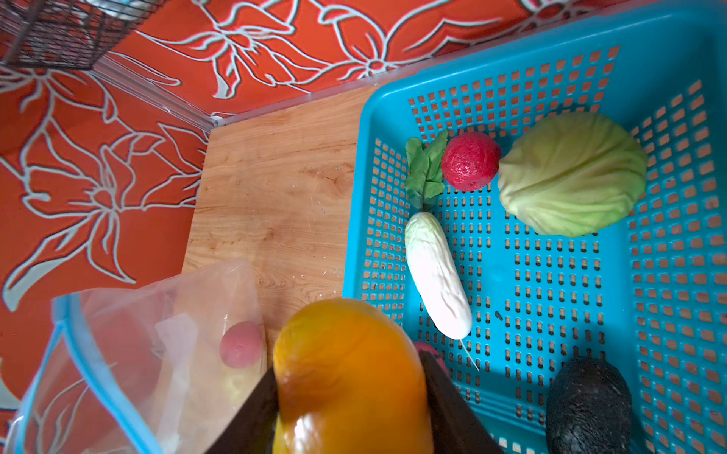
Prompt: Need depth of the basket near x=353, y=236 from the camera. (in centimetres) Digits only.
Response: 26

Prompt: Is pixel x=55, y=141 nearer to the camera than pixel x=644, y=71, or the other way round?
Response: pixel x=644, y=71

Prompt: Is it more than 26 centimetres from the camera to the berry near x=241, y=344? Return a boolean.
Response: true

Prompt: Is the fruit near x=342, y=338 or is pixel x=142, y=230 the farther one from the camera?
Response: pixel x=142, y=230

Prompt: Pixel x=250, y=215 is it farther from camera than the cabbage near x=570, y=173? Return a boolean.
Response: true

